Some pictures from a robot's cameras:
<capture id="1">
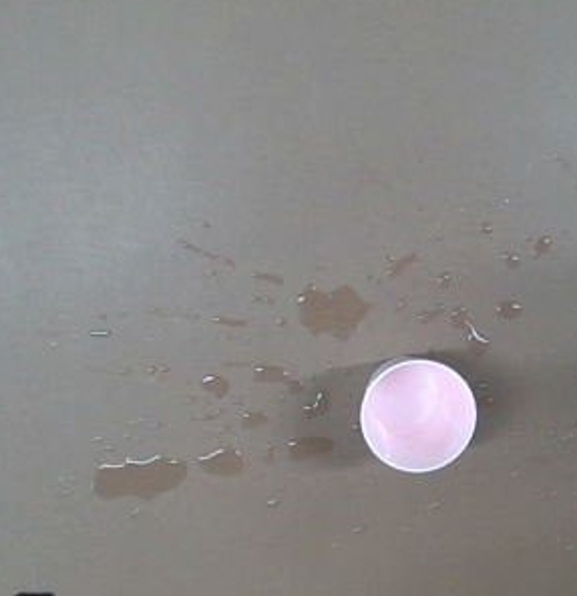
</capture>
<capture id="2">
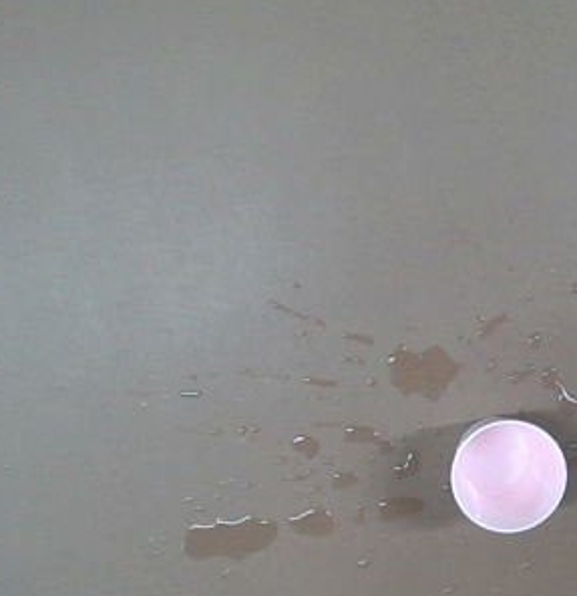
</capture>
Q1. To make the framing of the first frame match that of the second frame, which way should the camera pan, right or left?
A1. Left.

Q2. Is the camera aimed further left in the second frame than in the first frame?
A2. Yes.

